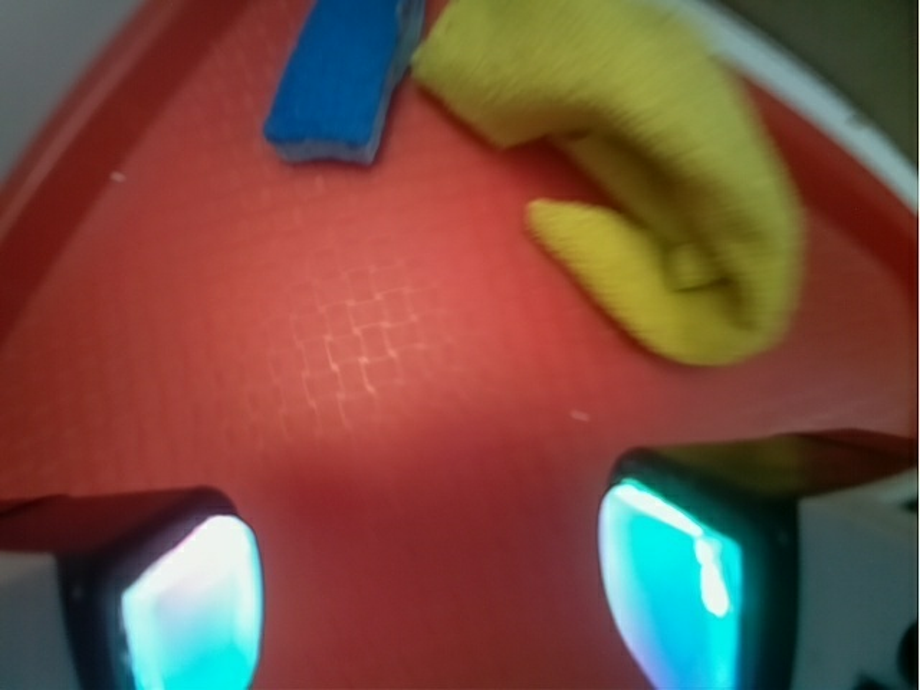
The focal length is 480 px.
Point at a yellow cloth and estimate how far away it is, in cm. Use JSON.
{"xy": [669, 216], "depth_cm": 12.3}
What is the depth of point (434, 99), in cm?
14.4
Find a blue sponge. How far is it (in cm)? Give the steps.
Pixel: (342, 79)
Opposite edges: (290, 56), (391, 94)
Apparent size = √((391 - 290)² + (94 - 56)²) = 108 px
Real size ≈ 3.1 cm
Depth = focal length × real size / apparent size = 480 × 3.1 / 108 = 13.8 cm
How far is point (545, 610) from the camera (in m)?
0.131
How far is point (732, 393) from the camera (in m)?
0.140
